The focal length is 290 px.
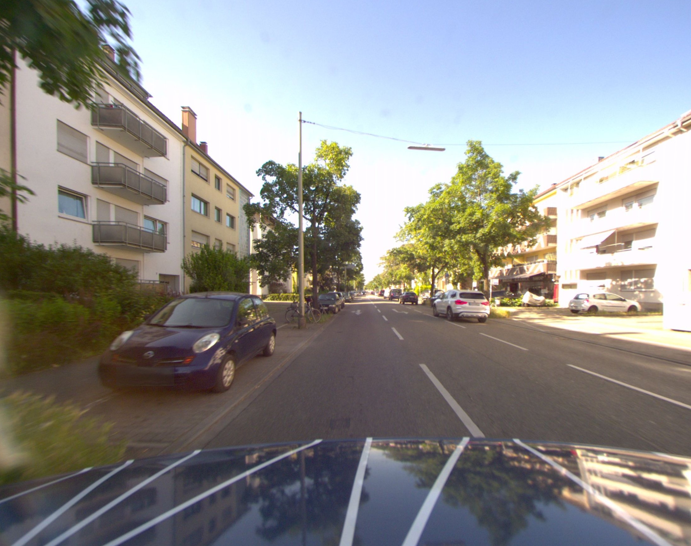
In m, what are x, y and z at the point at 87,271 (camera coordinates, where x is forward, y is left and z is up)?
(10.29, 8.47, 0.01)

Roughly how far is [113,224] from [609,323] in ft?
88.5

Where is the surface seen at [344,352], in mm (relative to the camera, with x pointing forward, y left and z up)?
(7826, -3, -2212)

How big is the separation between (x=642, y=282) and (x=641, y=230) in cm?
362

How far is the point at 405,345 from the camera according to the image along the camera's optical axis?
8.46 meters

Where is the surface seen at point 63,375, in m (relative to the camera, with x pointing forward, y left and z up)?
(5.83, 5.37, -1.99)

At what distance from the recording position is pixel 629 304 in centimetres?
1676

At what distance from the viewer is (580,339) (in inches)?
387

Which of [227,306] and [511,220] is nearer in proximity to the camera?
[227,306]

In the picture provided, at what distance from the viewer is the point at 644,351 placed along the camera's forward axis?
24.9 ft

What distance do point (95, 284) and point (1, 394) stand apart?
6396mm

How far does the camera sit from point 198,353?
4324 mm

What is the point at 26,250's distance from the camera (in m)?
9.72

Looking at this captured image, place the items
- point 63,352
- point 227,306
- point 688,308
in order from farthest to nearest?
point 688,308, point 63,352, point 227,306

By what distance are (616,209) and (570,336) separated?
1739 centimetres

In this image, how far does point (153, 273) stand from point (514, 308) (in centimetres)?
2930

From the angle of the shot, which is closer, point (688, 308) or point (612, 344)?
point (612, 344)

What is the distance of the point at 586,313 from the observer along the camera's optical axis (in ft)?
55.7

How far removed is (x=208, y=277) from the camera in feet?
38.5

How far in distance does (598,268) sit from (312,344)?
2363 centimetres

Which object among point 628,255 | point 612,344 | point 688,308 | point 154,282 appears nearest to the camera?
point 612,344

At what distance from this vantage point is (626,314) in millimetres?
16636
